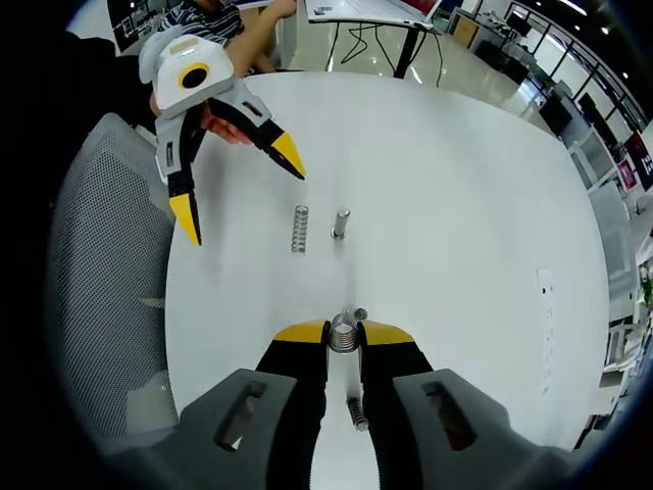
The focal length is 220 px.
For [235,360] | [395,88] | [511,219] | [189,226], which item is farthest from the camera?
[395,88]

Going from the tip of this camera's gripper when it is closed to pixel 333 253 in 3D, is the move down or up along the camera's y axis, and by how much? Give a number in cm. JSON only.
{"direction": "up", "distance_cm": 4.3}

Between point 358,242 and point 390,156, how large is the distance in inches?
6.08

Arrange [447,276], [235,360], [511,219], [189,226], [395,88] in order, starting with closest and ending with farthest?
1. [189,226]
2. [235,360]
3. [447,276]
4. [511,219]
5. [395,88]

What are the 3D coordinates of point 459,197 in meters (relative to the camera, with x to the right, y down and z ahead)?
(0.202, -0.063, 0.303)

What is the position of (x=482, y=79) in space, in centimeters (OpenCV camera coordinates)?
(216.6, -230.1, 195.2)

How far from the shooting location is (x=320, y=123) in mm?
328

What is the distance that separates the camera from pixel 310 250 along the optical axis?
0.803 ft

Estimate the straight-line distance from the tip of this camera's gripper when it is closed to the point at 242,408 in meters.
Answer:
0.087

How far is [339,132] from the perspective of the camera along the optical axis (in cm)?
32.2

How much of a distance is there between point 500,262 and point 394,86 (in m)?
0.415

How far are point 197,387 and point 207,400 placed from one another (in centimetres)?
20.5

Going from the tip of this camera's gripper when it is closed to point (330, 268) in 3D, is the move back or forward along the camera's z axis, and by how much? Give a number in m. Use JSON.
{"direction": "forward", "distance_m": 0.113}

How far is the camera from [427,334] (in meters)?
0.218

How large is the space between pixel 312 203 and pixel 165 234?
0.222m

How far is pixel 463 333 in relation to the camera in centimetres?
22.0

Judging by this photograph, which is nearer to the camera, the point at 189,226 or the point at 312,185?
the point at 189,226

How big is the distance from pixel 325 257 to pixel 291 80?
390 mm

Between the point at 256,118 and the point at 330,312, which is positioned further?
the point at 330,312

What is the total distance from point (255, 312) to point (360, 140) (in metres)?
0.287

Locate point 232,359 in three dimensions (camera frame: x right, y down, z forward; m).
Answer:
(-0.108, 0.131, 0.186)

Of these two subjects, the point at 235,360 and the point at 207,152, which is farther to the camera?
the point at 207,152

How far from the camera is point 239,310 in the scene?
0.686 ft

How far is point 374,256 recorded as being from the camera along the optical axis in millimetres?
250

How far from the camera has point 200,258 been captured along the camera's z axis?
8.92 inches

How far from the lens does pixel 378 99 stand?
1.195 ft

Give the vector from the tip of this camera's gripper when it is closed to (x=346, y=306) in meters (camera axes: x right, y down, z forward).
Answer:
(0.010, 0.013, 0.098)
